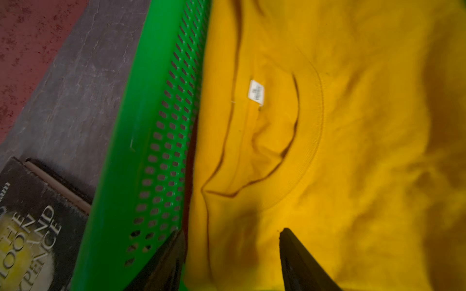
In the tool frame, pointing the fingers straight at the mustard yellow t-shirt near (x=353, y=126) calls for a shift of 93 mm to the right and 43 mm up.
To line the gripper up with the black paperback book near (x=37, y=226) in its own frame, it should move 214 mm to the left and 70 mm down.
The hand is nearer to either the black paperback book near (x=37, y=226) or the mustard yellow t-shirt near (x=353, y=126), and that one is the mustard yellow t-shirt.
